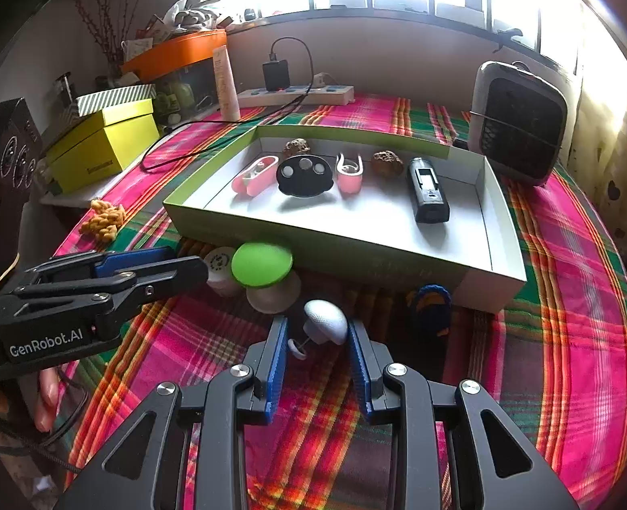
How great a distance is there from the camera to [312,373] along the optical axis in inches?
4.45

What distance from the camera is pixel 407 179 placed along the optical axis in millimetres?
199

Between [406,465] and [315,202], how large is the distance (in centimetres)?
18.2

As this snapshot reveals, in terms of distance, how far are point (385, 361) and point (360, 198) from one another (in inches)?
5.52

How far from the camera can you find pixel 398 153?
0.211m

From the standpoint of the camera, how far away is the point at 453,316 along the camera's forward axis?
12.3 cm

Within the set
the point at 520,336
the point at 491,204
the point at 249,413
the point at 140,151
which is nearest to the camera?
the point at 249,413

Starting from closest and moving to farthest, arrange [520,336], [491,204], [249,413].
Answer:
[249,413], [520,336], [491,204]

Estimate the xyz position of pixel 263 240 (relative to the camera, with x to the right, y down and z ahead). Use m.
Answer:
(-0.027, -0.008, 0.133)

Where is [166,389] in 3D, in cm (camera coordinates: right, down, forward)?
(-4.8, 4.3, 6.1)

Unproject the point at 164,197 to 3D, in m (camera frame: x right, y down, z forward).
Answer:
(-0.165, -0.065, 0.236)

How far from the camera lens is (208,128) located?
37.4 cm

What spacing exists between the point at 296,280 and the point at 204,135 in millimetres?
342

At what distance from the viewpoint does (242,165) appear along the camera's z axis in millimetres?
239

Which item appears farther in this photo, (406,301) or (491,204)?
(491,204)

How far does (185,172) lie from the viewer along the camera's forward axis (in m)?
0.266

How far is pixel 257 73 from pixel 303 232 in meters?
0.616

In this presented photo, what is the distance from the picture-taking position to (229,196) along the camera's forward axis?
212 millimetres

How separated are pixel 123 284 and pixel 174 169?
0.856 feet

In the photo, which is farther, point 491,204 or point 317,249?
point 491,204

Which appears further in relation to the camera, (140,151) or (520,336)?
(140,151)

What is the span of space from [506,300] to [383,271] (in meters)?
0.075

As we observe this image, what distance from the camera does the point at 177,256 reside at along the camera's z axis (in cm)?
17.3
